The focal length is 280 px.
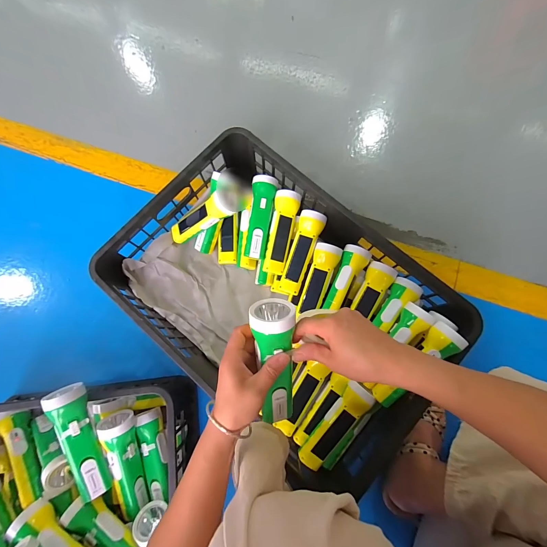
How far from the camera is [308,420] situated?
51.9 cm

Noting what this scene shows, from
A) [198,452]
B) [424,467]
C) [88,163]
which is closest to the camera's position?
[198,452]

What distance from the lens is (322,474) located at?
0.470 metres

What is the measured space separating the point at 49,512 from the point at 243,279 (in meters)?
0.491

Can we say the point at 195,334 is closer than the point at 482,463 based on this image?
No

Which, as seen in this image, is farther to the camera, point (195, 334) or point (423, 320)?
point (195, 334)

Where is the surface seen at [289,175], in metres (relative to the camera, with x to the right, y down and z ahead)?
(0.031, -0.192, 0.548)

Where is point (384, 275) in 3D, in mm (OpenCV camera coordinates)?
(208, 5, 520)

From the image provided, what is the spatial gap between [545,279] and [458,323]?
446 mm

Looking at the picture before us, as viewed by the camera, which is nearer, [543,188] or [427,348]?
[427,348]

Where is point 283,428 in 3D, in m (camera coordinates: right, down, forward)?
(0.019, 0.288, 0.508)

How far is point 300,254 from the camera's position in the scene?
0.548 m

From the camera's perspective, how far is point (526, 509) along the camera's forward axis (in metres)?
0.306

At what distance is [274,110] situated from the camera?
0.761 metres

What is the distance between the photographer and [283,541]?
18.4 cm

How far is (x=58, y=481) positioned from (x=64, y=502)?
0.051 m

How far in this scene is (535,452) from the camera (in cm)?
21.8

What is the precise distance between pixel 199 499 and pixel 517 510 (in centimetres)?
36.2

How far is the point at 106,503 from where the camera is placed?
0.444 m

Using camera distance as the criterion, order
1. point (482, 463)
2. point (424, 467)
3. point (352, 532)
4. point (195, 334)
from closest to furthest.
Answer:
point (352, 532)
point (482, 463)
point (424, 467)
point (195, 334)

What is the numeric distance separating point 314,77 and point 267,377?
0.786 metres

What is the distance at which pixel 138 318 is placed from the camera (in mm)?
467

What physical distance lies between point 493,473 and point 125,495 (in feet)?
1.773
